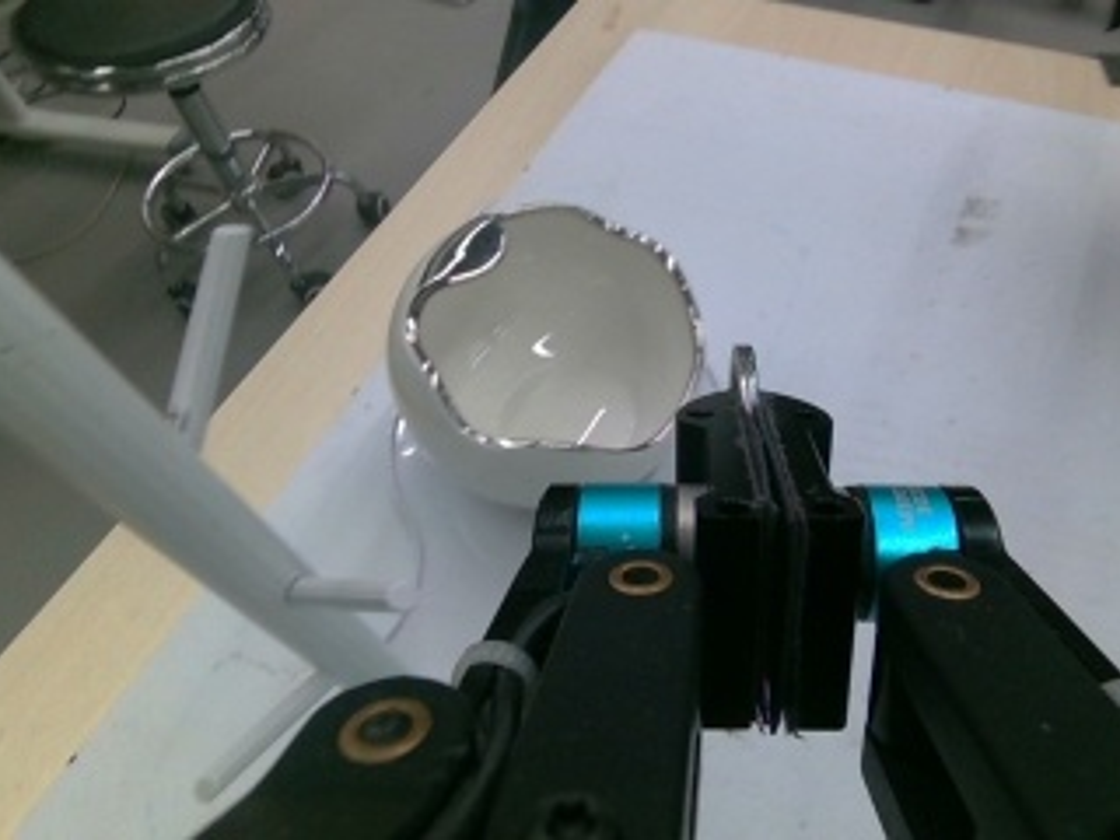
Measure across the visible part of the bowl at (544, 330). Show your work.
True size ≈ 13.3 cm
Edges: (392, 387), (698, 315)
Size in the image = √((698 - 392)² + (387 - 315)²) = 314 px
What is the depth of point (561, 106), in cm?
58.4
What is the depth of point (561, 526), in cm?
9.1
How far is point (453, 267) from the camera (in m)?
0.300
